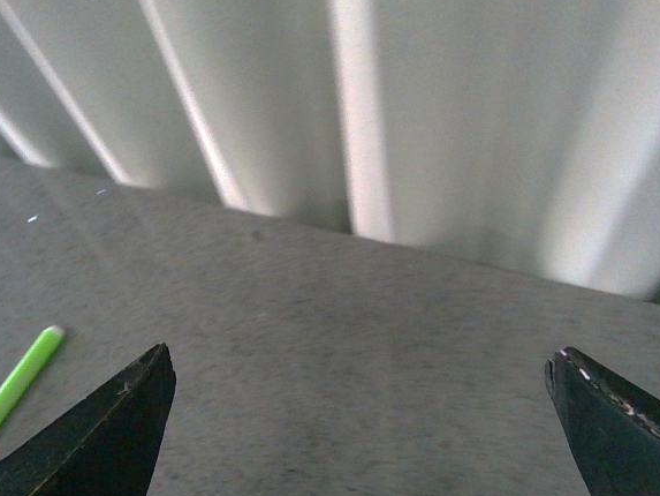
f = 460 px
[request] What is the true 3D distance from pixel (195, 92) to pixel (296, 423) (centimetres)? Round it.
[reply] ~25 centimetres.
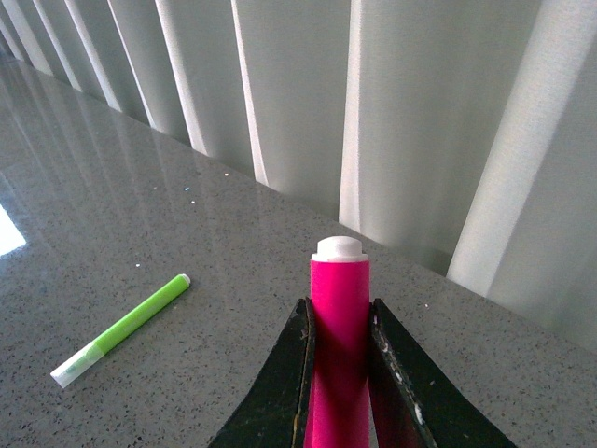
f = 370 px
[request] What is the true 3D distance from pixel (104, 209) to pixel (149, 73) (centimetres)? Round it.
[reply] ~24 centimetres.
